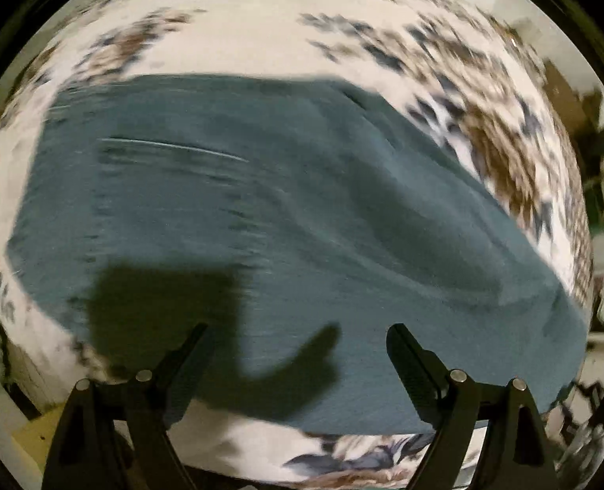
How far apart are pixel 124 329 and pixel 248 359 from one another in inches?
3.49

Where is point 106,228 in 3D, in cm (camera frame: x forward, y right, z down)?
(12.3, -13.0, -1.3)

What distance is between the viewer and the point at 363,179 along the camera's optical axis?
0.135m

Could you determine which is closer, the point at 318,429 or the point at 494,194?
the point at 318,429

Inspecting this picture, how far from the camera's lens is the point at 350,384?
0.139 meters

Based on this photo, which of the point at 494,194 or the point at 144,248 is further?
the point at 494,194

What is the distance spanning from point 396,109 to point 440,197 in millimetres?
71

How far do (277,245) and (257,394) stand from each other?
9.6 cm

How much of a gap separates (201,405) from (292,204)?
5.58 inches

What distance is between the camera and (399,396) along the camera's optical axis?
0.461 feet

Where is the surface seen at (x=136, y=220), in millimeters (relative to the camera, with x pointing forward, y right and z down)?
(127, -104, -17)

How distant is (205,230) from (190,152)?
0.049m

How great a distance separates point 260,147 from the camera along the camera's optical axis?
0.131m

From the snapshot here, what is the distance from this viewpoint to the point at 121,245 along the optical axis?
0.415 feet

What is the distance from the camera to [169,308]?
13.1 cm

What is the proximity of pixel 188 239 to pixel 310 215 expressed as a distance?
0.073 m

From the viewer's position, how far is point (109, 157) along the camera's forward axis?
0.384 feet

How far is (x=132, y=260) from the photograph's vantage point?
0.128 meters

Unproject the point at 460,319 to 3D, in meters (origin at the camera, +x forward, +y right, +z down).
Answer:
(0.143, 0.116, 0.053)

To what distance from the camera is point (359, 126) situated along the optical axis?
0.454 feet
